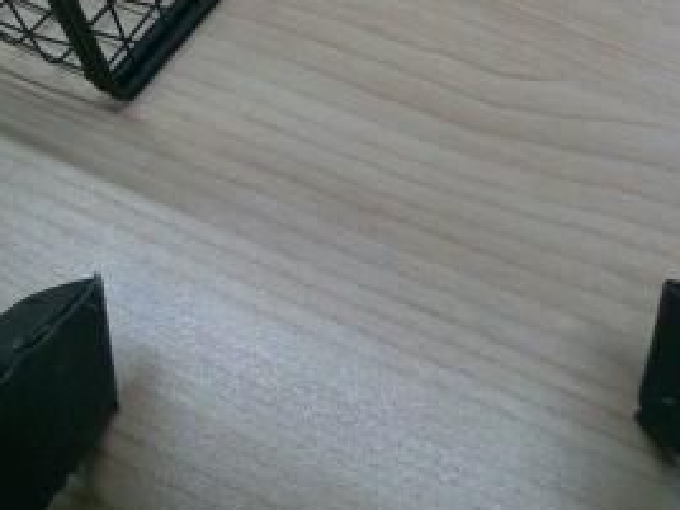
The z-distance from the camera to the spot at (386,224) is 11 centimeters.
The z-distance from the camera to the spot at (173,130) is 12 centimeters.
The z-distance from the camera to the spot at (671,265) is 11 centimeters.
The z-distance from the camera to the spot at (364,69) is 13 centimeters.
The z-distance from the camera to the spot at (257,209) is 11 centimeters.
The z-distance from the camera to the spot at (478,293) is 11 centimeters.
